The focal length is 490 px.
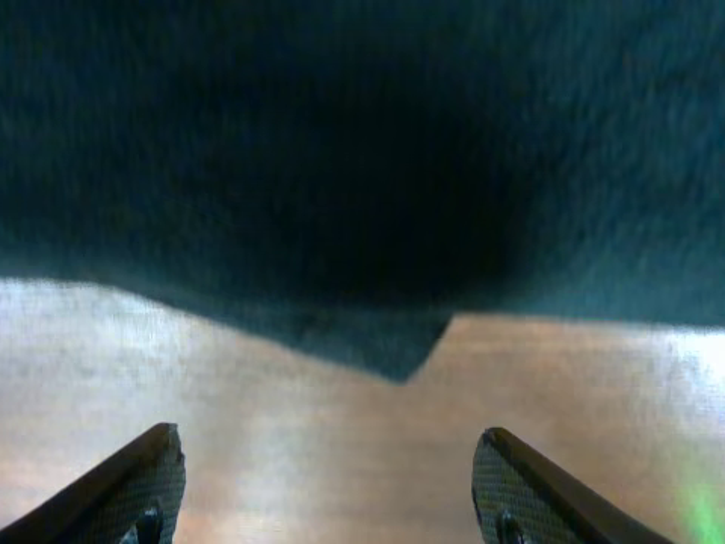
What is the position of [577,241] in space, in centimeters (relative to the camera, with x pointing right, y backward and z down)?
(3.8, -8.9, -0.5)

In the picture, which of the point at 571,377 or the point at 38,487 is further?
the point at 38,487

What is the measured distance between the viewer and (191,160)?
3.51 inches

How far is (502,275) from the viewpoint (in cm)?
9.6

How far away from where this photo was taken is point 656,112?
76 mm

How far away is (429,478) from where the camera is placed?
145mm

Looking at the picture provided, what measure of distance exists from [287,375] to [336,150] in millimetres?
64

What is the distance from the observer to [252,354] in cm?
12.1

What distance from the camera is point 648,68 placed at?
7.3 centimetres

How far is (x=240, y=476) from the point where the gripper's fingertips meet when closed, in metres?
0.081

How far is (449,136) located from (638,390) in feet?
0.241

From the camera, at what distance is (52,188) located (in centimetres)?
9.5

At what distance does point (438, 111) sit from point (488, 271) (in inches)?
1.28

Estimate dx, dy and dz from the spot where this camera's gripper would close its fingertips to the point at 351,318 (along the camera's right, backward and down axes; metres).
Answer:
(0.004, -0.014, -0.024)

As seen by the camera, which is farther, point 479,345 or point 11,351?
point 11,351

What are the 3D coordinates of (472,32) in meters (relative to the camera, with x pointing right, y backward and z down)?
(0.016, -0.072, -0.035)

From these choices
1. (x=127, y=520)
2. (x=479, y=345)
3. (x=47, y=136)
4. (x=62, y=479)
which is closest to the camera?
(x=127, y=520)

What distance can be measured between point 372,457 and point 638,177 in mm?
100

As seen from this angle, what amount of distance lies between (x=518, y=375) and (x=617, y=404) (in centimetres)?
2.3

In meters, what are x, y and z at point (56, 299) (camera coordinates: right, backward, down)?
(-0.077, -0.118, 0.007)

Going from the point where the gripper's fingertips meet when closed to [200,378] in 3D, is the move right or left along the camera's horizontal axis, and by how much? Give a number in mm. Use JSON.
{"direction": "left", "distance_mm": 37}

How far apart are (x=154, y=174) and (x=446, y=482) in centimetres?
11.6

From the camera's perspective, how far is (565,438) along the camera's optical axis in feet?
0.410

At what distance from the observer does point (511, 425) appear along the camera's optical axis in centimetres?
12.4

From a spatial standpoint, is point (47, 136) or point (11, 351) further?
point (11, 351)

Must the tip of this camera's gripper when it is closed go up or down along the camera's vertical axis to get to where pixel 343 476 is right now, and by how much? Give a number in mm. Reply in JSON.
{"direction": "down", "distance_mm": 29}

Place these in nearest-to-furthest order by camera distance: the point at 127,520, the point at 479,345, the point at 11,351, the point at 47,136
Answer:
the point at 127,520
the point at 47,136
the point at 479,345
the point at 11,351
